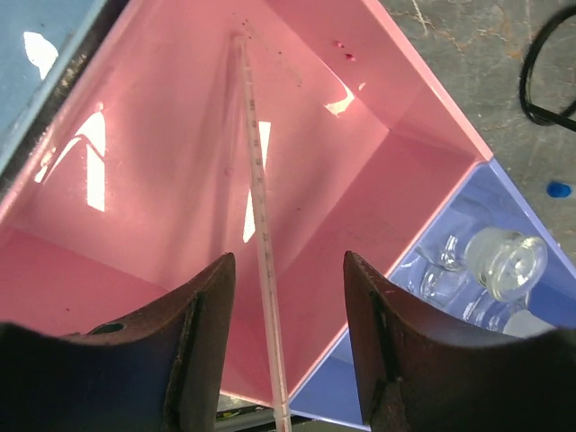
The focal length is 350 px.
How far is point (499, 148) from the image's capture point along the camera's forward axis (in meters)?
0.270

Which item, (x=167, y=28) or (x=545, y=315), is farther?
(x=545, y=315)

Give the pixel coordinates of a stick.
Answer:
(259,207)

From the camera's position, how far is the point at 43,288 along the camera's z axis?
147 mm

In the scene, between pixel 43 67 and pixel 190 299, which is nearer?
pixel 190 299

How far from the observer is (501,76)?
24.3 cm

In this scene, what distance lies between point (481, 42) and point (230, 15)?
164mm

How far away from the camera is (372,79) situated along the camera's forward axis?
16.8 centimetres

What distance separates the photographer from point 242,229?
21.3 cm

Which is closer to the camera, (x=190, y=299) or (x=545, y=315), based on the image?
(x=190, y=299)

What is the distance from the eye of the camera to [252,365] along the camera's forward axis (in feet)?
0.633

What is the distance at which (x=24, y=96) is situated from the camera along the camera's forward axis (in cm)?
15.0

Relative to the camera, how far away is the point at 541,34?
0.787 ft

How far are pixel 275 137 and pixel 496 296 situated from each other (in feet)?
0.476

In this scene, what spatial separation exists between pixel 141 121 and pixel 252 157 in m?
0.058

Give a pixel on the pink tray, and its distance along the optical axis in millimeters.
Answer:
(134, 135), 171 millimeters

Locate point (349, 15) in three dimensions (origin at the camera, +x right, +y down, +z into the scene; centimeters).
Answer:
(2.1, -7.4, 12.8)

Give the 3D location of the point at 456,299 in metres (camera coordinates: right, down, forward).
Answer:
(0.120, 0.060, 0.257)

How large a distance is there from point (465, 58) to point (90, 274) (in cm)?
25.6
